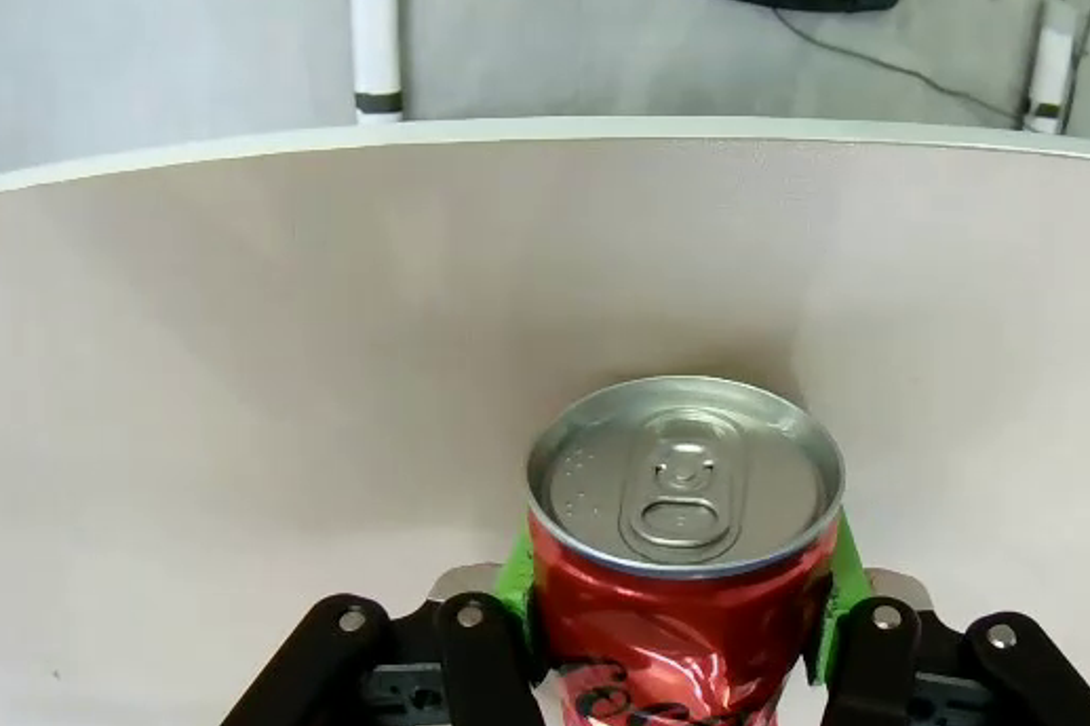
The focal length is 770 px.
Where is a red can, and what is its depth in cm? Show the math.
Pixel: (684, 490)
Endpoints: (536, 578), (827, 578)
Size in the image = 827 - 536 = 291 px
Actual size ~ 4.7 cm
Depth = focal length * actual size / size in the image = 770 * 4.7 / 291 = 12.4 cm
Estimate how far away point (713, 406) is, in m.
0.13
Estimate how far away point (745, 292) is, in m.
0.14
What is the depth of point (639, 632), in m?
0.11
